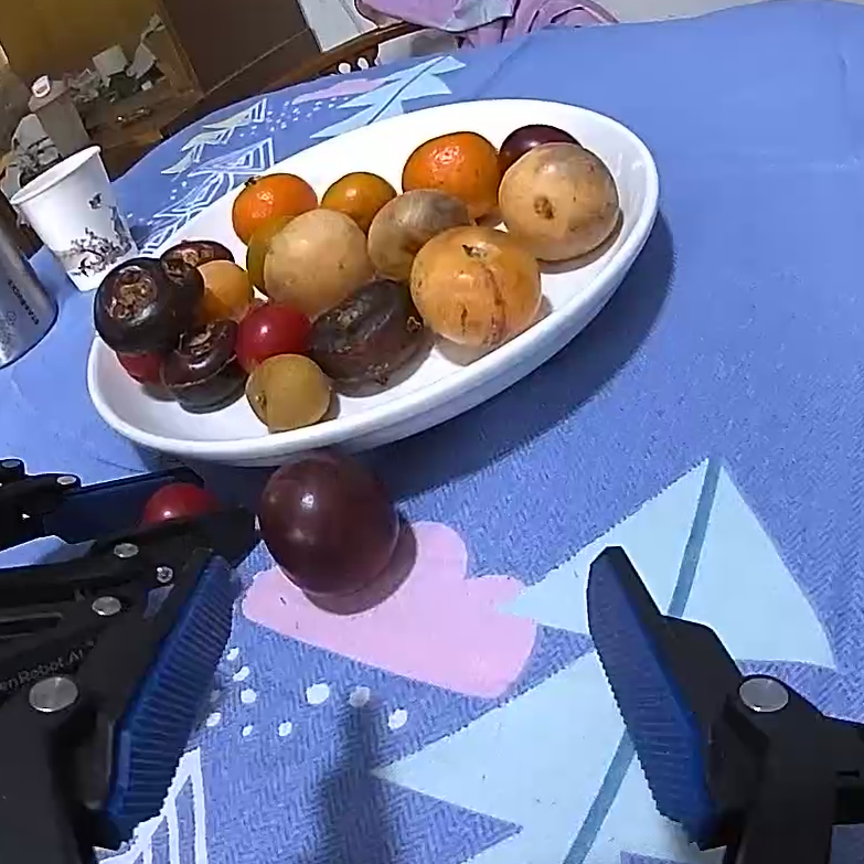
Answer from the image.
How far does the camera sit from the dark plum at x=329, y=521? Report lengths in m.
The depth is 0.172 m.

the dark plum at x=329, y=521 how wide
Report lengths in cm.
About 3.5 cm, judging by the image.

